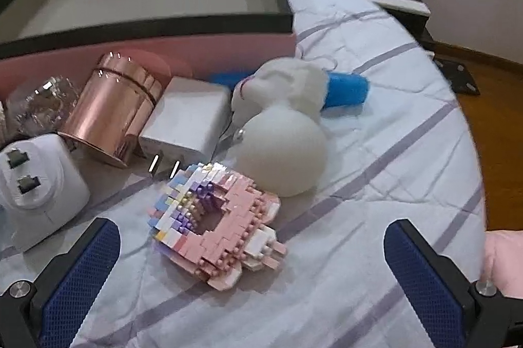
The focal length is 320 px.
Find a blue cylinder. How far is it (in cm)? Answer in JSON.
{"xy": [345, 88], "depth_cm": 19.6}
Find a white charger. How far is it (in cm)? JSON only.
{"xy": [186, 122], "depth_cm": 17.1}
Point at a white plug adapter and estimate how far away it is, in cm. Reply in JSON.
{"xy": [34, 186], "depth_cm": 11.3}
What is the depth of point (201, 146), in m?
0.163
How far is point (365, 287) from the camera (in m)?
0.130
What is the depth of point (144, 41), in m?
0.180
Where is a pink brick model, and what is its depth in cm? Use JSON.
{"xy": [219, 227], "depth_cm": 13.0}
